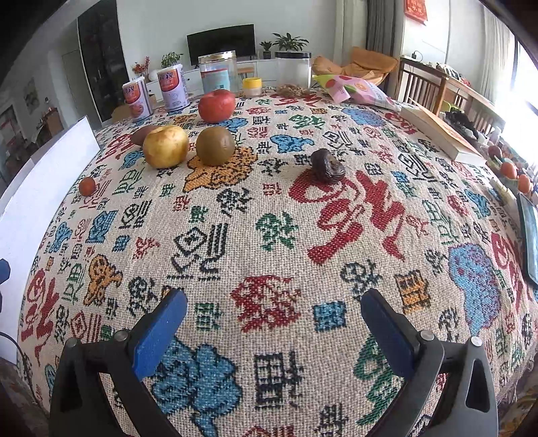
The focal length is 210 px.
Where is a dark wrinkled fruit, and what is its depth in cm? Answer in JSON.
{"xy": [328, 169], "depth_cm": 18.9}
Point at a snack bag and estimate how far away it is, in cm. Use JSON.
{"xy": [342, 88], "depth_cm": 34.7}
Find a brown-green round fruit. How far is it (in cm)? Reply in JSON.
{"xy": [215, 143], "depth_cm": 20.9}
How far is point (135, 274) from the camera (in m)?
0.148
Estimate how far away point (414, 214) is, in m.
0.177
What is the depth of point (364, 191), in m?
0.198
